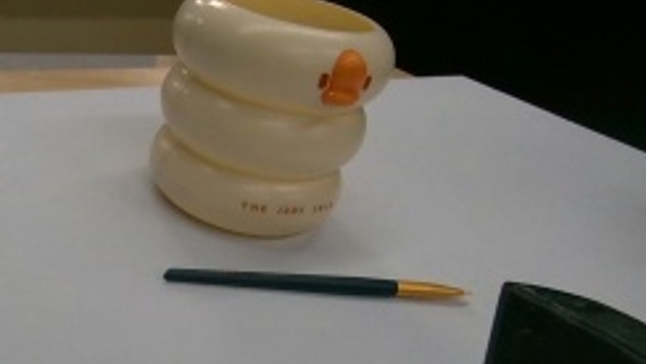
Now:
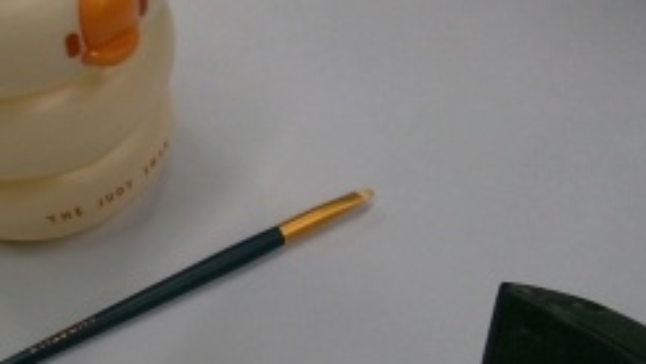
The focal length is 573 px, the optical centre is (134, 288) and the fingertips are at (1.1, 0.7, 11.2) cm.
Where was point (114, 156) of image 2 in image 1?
[300, 186]
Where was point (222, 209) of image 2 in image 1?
[355, 265]
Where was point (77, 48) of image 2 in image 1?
[324, 84]
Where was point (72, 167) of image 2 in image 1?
[270, 177]
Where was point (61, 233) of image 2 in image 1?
[241, 228]
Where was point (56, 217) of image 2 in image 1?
[247, 205]
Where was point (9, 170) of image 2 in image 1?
[236, 155]
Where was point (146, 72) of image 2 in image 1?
[342, 140]
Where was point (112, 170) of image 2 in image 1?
[295, 193]
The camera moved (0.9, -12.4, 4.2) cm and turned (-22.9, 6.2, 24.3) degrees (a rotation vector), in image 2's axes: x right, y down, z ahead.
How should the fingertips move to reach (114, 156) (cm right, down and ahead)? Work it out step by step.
Same point in image 1: (300, 186)
Lens distortion: small
Without the rotation = (300, 186) rotated by (22.9, -6.2, -24.3) degrees = (141, -133)
Parallax in y = -133 - 156 = -289 px
Pixels from centre = -133 - 288 = -421 px
Depth = (focal length * move down - pixels from centre * move ahead) / parallax = (573 * (-12.4) - (-421) * 4.2) / (-289) = (-7105.2 - (-1768.2)) / (-289) = -5337 / (-289) = 18.5 cm
Right of the camera = (x - centre x) * depth / focal length = (114 - 134) * 18.5 / 573 = -0.6 cm
Down from the camera = (y - centre y) * depth / focal length = (156 - 288) * 18.5 / 573 = -4.3 cm
From the fingertips = (right, down, depth) - fingertips = (-0.6, -4.3, 18.5) - (1.1, 0.7, 11.2) = (-1.7, -5.0, 7.3) cm
Between the fingers? no
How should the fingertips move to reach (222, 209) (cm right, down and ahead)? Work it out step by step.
Same point in image 1: (355, 265)
Lens distortion: small
Without the rotation = (355, 265) rotated by (22.9, -6.2, -24.3) degrees = (229, -59)
Parallax in y = -59 - 209 = -268 px
Pixels from centre = -59 - 288 = -347 px
Depth = (focal length * move down - pixels from centre * move ahead) / parallax = (573 * (-12.4) - (-347) * 4.2) / (-268) = (-7105.2 - (-1457.4)) / (-268) = -5647.8 / (-268) = 21.1 cm
Right of the camera = (x - centre x) * depth / focal length = (222 - 134) * 21.1 / 573 = 3.2 cm
Down from the camera = (y - centre y) * depth / focal length = (209 - 288) * 21.1 / 573 = -2.9 cm
From the fingertips = (right, down, depth) - fingertips = (3.2, -2.9, 21.1) - (1.1, 0.7, 11.2) = (2.1, -3.6, 9.9) cm
Between the fingers? no
